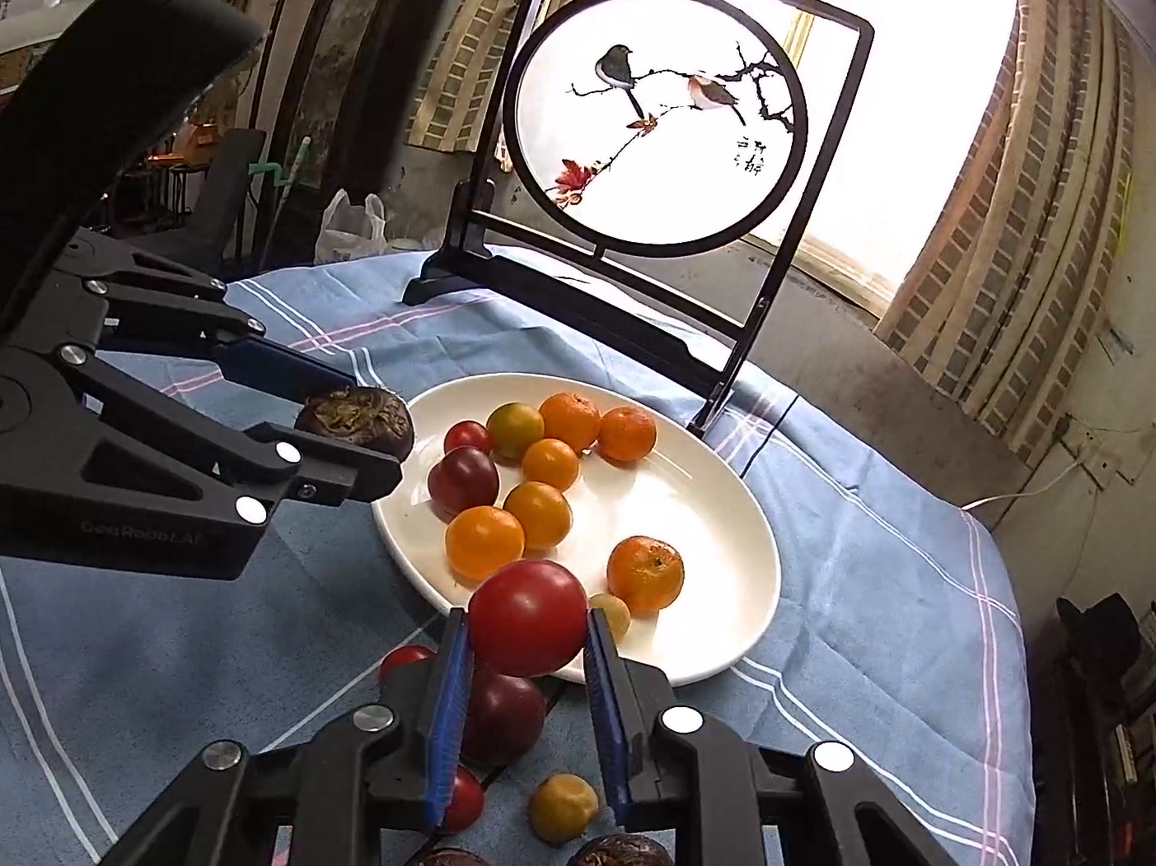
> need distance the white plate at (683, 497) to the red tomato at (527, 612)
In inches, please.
10.7 in.
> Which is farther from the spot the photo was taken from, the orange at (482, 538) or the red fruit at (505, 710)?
The orange.
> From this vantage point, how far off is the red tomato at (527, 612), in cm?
11.1 cm.
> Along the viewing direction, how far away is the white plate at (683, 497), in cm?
35.8 cm.
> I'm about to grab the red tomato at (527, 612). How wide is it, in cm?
2.7 cm.
